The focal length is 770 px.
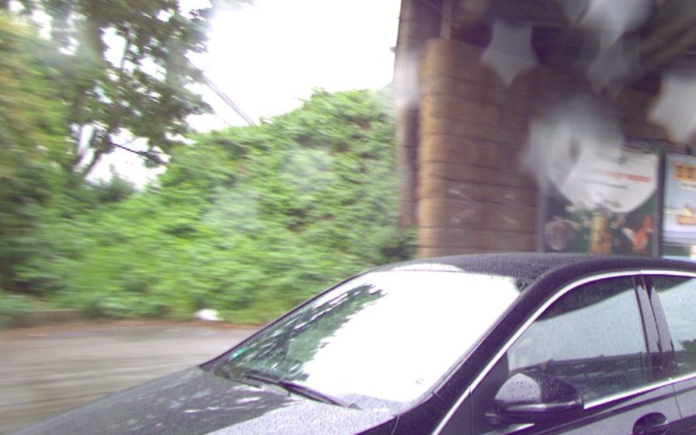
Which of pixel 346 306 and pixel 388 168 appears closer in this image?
pixel 346 306

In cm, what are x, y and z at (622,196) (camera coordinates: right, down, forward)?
(566, -44, 1532)

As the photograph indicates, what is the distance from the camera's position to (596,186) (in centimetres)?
1489

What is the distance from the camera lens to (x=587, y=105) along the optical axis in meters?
15.0

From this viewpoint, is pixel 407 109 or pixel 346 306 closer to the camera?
pixel 346 306

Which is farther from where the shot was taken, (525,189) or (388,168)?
(388,168)

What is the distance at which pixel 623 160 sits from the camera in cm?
1531

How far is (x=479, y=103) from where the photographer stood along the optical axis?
13.3m

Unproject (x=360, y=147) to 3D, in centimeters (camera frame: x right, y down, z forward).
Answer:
(39, -176, 2035)

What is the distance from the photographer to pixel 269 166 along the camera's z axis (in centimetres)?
1964

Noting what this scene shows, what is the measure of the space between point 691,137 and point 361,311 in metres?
15.5

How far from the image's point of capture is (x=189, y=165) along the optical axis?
19669 mm

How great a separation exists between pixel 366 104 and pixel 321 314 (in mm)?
19877

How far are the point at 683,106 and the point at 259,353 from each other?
51.2ft

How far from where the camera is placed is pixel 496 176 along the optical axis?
1345cm

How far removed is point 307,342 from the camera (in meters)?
3.69

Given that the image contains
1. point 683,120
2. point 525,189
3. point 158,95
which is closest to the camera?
point 525,189

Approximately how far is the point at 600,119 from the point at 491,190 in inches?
134

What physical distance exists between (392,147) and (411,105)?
11.2 feet

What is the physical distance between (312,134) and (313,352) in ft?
56.3

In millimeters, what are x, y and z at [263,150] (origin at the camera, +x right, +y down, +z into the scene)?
(-2108, -1668, 20638)

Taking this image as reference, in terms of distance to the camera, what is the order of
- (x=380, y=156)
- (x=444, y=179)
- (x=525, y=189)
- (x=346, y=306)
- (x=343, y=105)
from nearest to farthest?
(x=346, y=306) → (x=444, y=179) → (x=525, y=189) → (x=380, y=156) → (x=343, y=105)

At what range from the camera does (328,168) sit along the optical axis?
63.1 feet
